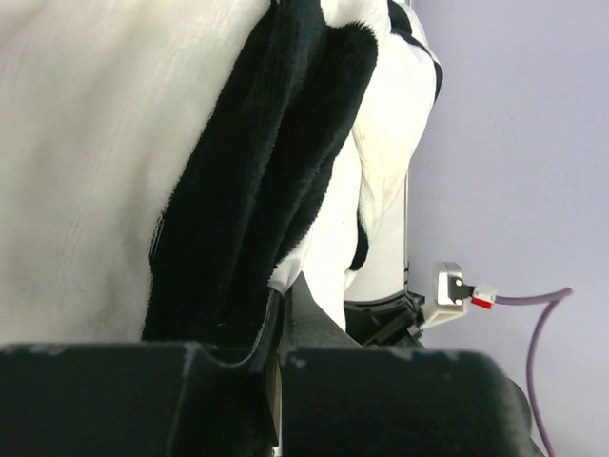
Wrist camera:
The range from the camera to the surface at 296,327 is 9 cm.
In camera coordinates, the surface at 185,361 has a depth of 3 cm.
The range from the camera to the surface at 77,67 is 13 cm.
